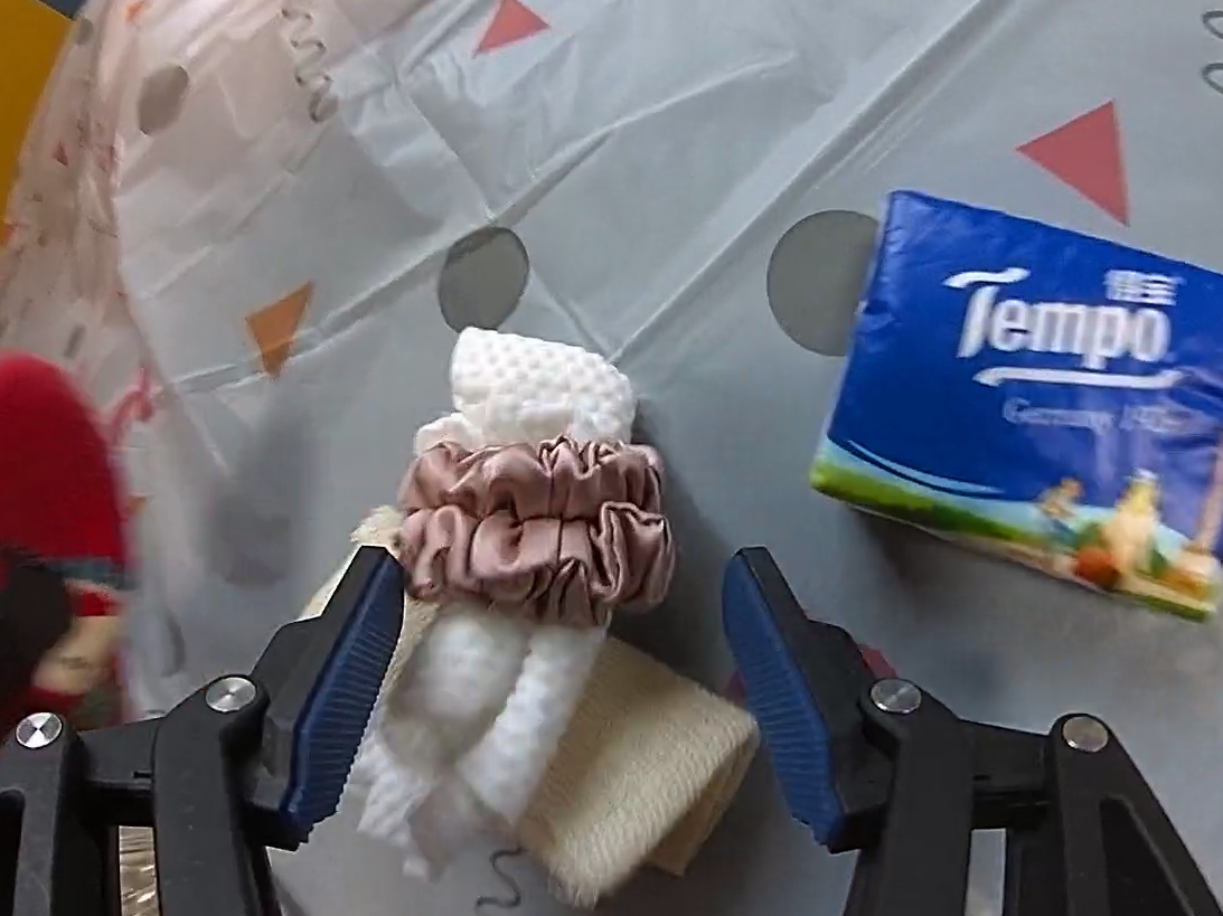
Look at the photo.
### How far is the brown scrunchie from where the picture was taken?
a) 0.069 m b) 0.113 m
b

### Check whether the width of the brown scrunchie is under 0.06 m.
a) No b) Yes
b

### What is the longest dimension of the brown scrunchie?
a) 0.464 m b) 0.103 m c) 0.048 m d) 0.218 m
c

